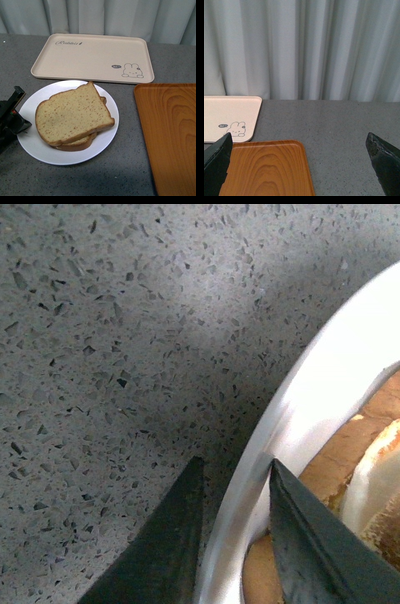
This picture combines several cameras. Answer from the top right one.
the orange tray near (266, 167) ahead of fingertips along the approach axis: 19.1 cm
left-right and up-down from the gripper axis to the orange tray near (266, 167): 5.0 cm to the left, 28.1 cm down
